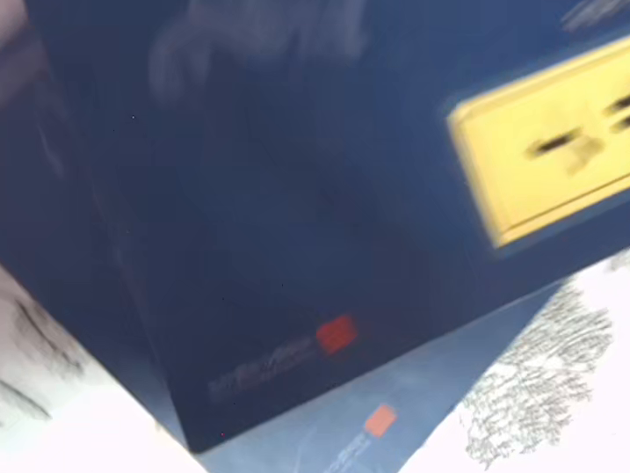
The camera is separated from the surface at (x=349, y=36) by 12.9cm.
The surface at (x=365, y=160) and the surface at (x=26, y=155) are 7.2cm apart.
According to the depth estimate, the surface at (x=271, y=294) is 12.8cm from the camera.
